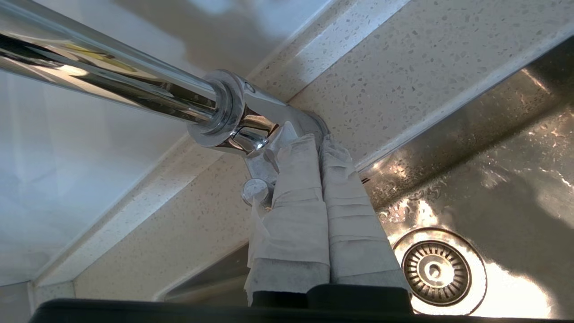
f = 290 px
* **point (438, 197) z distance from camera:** 391 millimetres
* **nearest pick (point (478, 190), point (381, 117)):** point (381, 117)
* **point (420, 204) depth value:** 400 millimetres
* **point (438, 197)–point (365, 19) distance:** 267 millimetres
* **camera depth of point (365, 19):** 236 millimetres
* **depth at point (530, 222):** 339 millimetres
